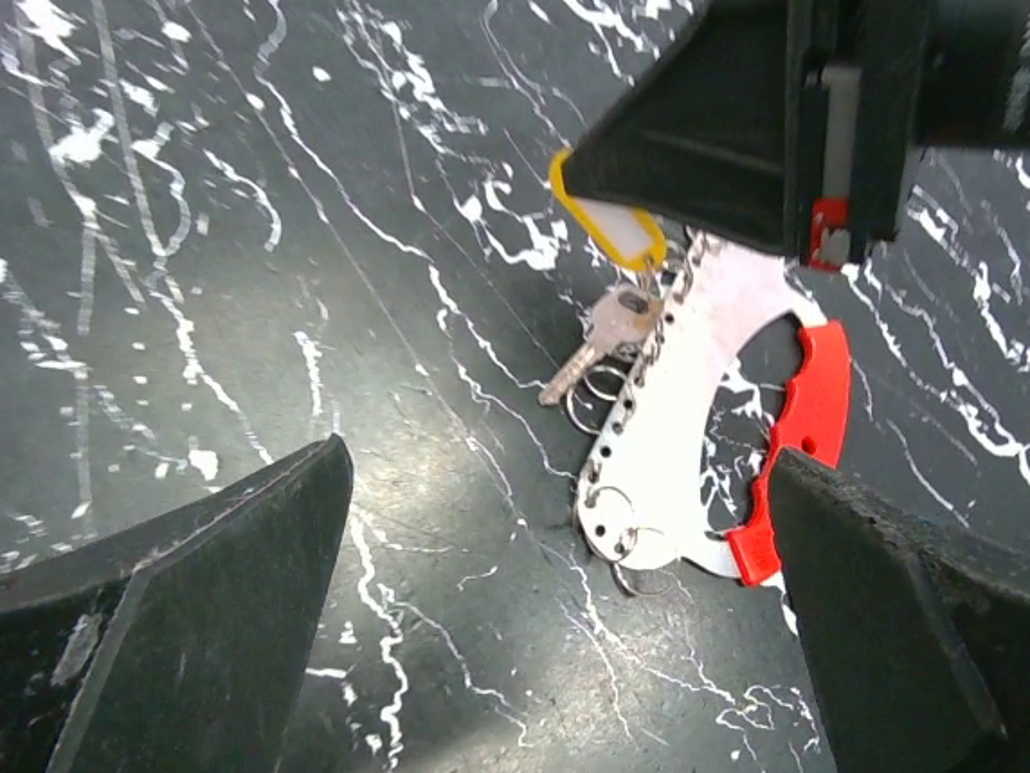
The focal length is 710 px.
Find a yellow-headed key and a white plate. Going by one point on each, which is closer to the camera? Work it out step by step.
Yellow-headed key: pixel (604, 227), depth: about 23.2 cm
White plate: pixel (694, 411), depth: about 26.2 cm
Compare the depths: 23.2 < 26.2
Answer: yellow-headed key
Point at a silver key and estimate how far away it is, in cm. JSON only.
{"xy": [609, 339], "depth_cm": 25.9}
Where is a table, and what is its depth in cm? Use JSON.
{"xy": [271, 209], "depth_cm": 23.3}
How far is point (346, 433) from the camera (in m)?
0.22
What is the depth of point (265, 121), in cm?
24.3
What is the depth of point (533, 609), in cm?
21.8
